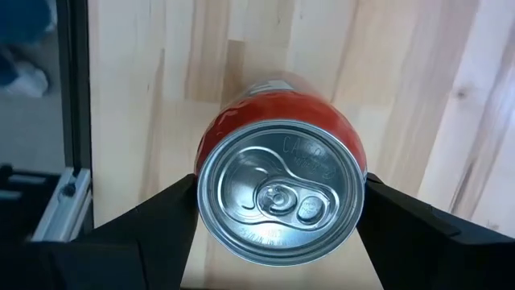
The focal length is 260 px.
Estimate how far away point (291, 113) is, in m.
0.085
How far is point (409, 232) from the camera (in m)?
0.072
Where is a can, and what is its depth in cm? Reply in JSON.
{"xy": [282, 160], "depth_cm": 8.8}
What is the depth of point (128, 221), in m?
0.066
